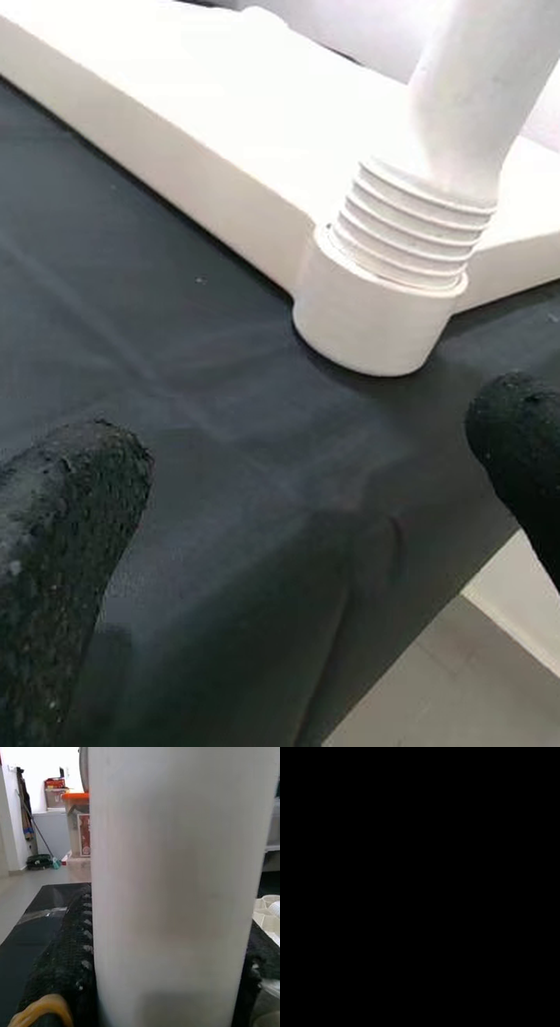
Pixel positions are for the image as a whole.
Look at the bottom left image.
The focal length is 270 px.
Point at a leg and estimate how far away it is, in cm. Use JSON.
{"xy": [178, 854], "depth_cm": 5.5}
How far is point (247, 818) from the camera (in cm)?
5.4
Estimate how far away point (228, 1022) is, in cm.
6.1
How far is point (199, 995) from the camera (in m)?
0.06
